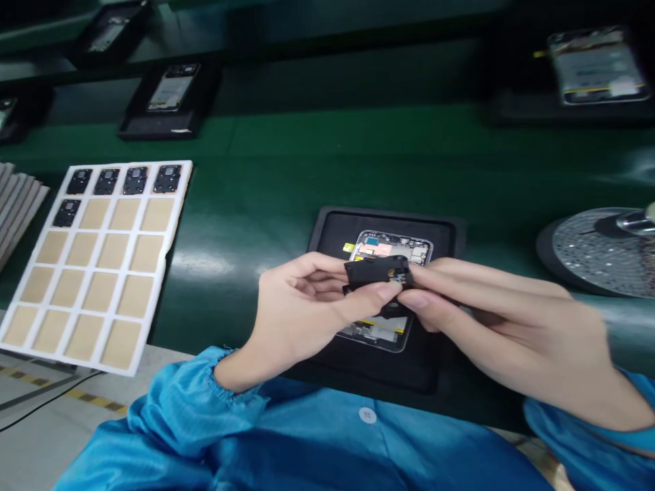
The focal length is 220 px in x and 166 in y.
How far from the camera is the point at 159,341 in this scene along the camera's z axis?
0.232 meters

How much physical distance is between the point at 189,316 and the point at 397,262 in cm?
25.4

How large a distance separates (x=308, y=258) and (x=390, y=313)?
0.275 ft

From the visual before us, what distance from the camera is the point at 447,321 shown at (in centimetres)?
17.2

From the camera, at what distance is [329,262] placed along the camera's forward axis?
180mm

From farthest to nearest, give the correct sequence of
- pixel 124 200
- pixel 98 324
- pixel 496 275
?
1. pixel 124 200
2. pixel 98 324
3. pixel 496 275

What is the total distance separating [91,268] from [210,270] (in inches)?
7.83

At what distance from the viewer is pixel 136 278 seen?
0.803 ft

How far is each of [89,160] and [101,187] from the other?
0.099 metres

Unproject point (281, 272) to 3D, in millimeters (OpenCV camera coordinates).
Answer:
(-36, 29, 177)

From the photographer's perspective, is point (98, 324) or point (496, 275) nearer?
point (496, 275)

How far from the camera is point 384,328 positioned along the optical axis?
0.262 metres

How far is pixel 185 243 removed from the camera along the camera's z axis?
0.280 meters

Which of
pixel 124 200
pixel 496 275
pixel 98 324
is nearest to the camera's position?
pixel 496 275

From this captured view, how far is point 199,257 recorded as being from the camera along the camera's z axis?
27.3 centimetres

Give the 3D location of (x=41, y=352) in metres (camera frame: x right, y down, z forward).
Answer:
(-0.380, 0.200, 0.185)

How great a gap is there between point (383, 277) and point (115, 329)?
341 mm

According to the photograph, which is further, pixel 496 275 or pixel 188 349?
pixel 188 349

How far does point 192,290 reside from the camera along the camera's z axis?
256 millimetres

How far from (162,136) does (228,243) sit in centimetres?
31.1

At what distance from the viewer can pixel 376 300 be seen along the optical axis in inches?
6.36

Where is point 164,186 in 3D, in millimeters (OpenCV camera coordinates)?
(-251, -127, 292)
